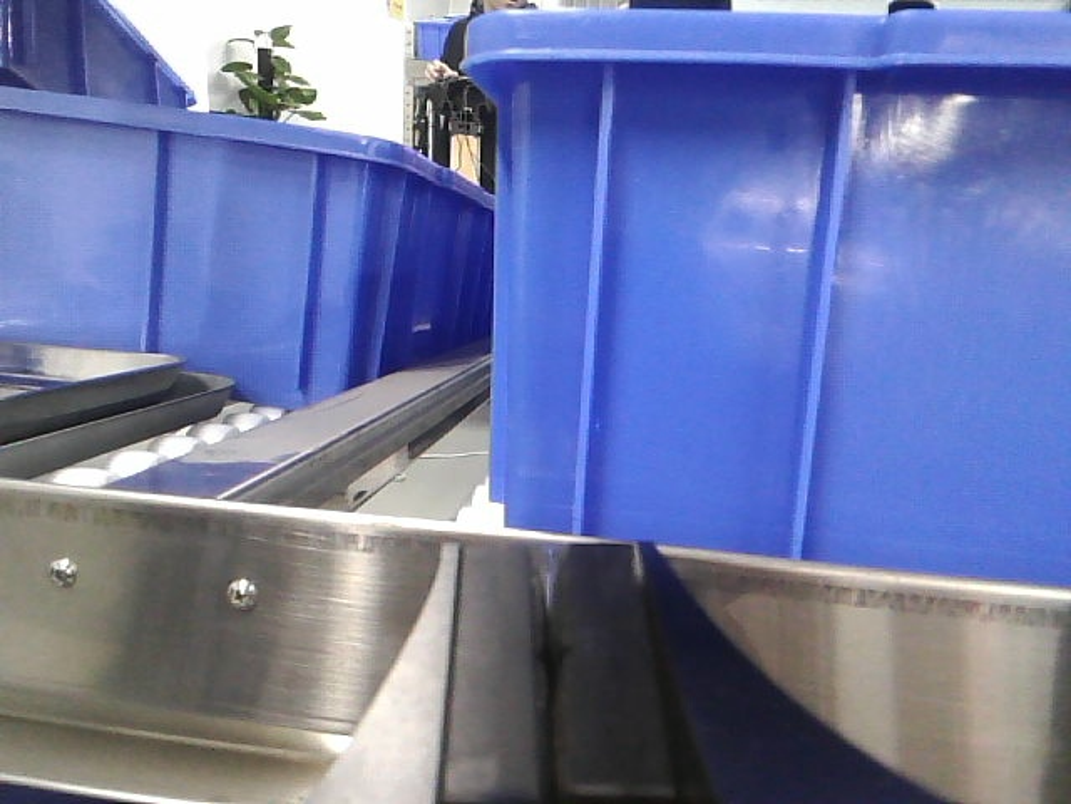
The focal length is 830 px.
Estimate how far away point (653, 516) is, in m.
0.274
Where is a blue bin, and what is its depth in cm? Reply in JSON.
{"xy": [307, 263], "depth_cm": 52.1}
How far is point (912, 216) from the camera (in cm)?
24.5
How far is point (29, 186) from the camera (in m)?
0.523
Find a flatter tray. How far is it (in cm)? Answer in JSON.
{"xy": [84, 386], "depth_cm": 43.2}
